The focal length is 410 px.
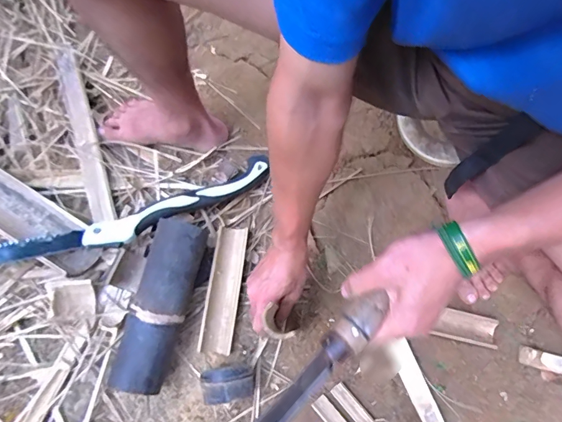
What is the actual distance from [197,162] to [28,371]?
1.468 feet

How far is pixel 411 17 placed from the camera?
0.333m

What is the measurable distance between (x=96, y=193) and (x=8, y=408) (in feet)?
1.245

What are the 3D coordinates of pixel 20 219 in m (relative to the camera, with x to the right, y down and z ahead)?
(-0.441, 0.020, 0.796)

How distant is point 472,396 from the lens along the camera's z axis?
636mm

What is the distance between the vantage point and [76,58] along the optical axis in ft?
2.921

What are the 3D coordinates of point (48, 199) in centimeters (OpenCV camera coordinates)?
(-39.8, -1.5, 80.4)

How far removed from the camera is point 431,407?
0.629 m

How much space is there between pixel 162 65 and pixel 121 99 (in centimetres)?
35.4

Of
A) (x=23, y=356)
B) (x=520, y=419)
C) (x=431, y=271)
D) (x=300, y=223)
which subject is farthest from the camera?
(x=23, y=356)

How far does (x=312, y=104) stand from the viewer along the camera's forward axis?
0.408 metres

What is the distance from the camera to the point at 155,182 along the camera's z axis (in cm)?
81.9

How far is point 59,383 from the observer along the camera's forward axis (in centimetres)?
71.6

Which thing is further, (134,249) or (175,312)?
(134,249)

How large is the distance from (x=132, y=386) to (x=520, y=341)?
64.0 cm

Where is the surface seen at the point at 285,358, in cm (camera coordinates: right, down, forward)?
(1.1, 25.8, 71.2)

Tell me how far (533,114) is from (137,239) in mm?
649

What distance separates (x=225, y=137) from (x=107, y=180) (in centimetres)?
22.5

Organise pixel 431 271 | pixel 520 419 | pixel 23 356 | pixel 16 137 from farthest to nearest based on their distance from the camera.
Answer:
pixel 16 137, pixel 23 356, pixel 520 419, pixel 431 271

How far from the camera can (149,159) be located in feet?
2.723

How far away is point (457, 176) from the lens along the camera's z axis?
0.504 meters

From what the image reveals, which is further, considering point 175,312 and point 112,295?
point 112,295
